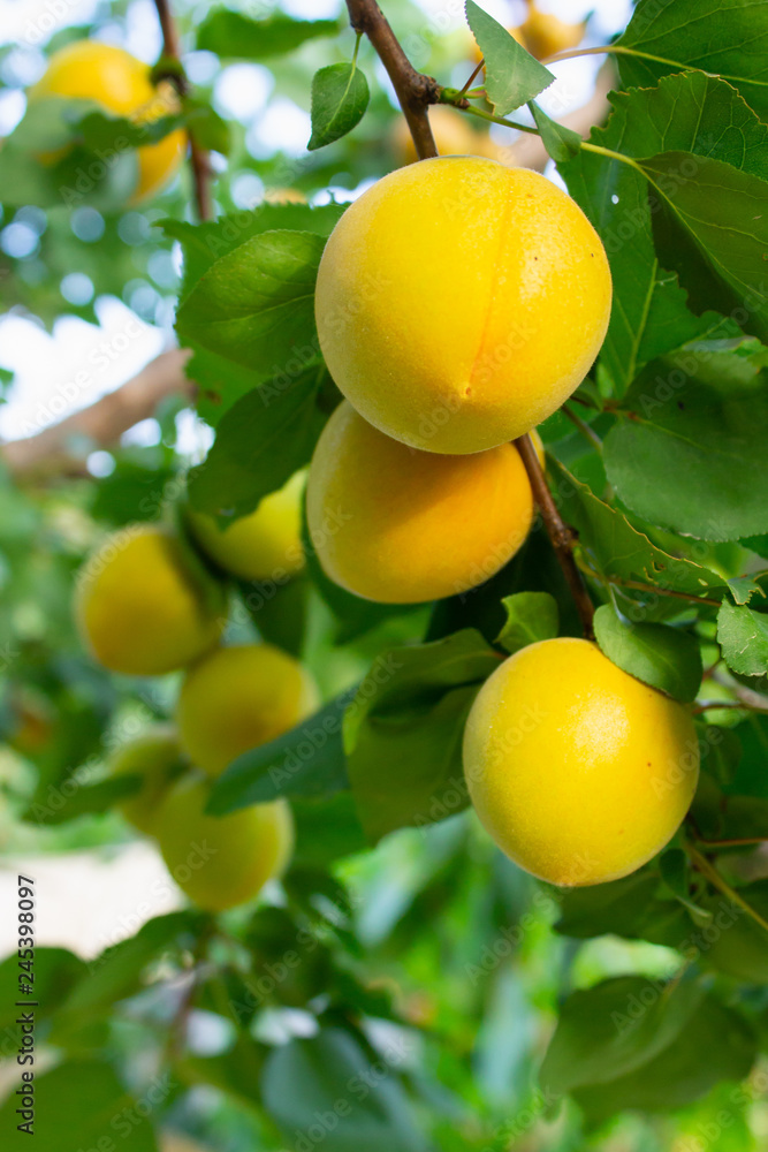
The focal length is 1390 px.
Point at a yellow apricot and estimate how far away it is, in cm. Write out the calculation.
Pixel: (461, 302)
Opposite edges: (359, 412), (564, 194)
Size in the image = √((564 - 359)² + (412 - 194)²) = 299 px
True size ≈ 4.6 cm
Depth = focal length × true size / size in the image = 1390 × 4.6 / 299 = 21.4 cm
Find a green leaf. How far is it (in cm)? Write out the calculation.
Pixel: (415, 730)
Opposite edges: (375, 839), (449, 636)
Size in the image = √((449 - 375)² + (839 - 636)²) = 216 px
True size ≈ 4.2 cm
Depth = focal length × true size / size in the image = 1390 × 4.2 / 216 = 27.0 cm
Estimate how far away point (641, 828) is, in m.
0.23
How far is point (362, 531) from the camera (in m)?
0.25
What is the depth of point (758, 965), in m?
0.28
